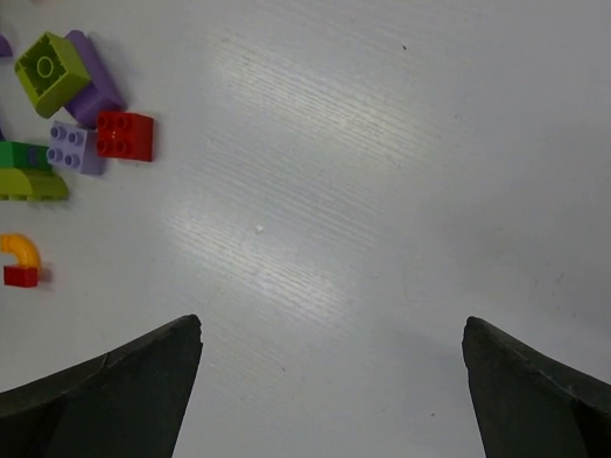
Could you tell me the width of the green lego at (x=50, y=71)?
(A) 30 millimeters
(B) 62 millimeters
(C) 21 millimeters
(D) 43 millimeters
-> D
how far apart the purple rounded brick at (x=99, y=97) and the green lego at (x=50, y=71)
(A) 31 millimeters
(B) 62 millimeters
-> A
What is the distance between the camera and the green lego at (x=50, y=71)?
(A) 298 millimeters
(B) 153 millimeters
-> A
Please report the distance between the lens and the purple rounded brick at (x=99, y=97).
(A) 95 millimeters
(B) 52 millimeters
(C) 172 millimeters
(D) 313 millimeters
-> D
